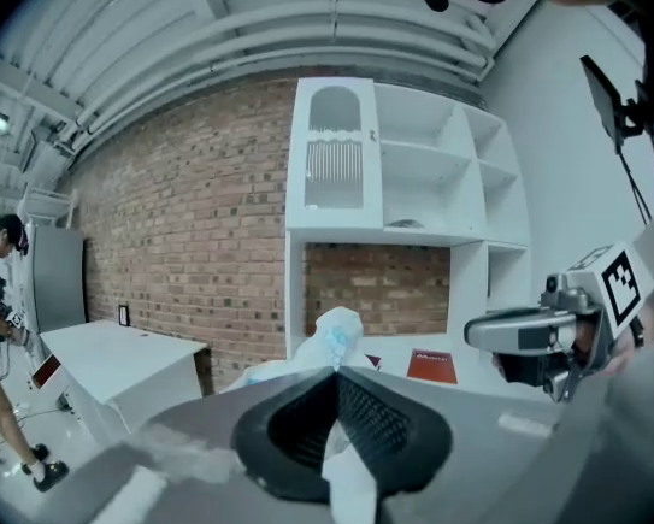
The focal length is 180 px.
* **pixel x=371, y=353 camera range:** 66.1 cm
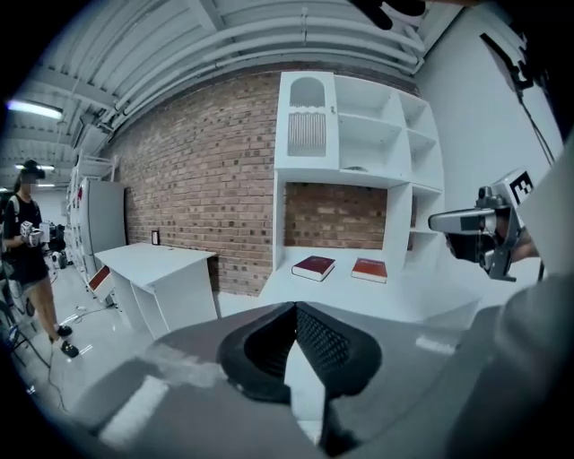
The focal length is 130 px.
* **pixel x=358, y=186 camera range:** 82.5 cm
